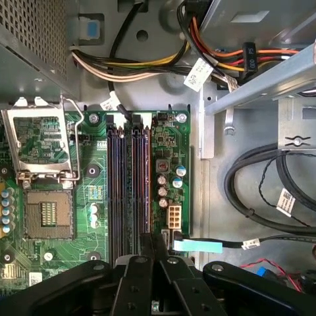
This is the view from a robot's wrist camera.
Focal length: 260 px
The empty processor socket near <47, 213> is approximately 4.0 centimetres in width.
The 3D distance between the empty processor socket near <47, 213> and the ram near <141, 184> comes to 8.4 centimetres.
